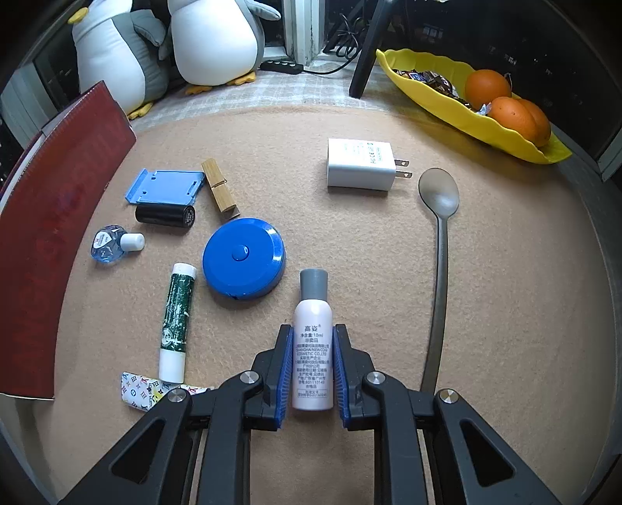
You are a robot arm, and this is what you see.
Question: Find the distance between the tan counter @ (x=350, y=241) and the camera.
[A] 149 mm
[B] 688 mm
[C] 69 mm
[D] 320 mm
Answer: A

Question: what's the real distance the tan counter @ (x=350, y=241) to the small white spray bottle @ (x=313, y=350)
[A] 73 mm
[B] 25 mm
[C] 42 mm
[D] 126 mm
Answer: A

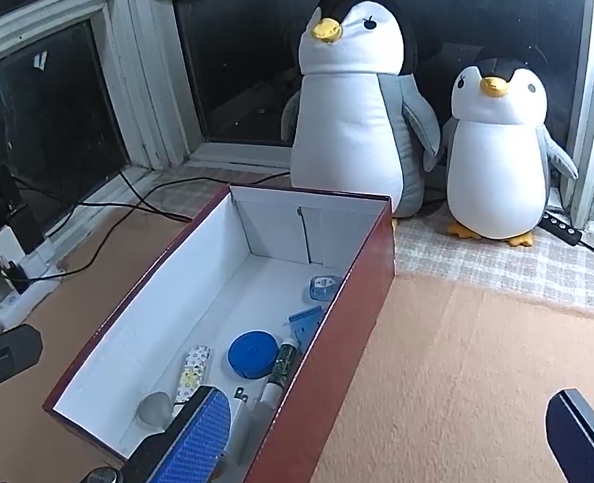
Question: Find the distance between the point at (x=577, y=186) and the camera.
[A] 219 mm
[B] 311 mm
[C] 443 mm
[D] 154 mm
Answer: C

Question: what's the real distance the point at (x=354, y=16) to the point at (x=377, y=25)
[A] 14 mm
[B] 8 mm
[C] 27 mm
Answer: C

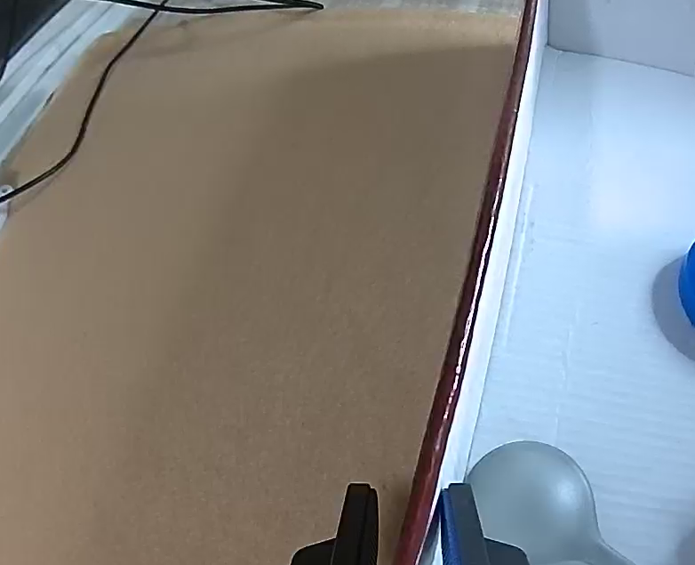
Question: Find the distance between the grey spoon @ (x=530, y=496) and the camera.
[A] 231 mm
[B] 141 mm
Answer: B

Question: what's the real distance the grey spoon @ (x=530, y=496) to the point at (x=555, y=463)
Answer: 13 mm.

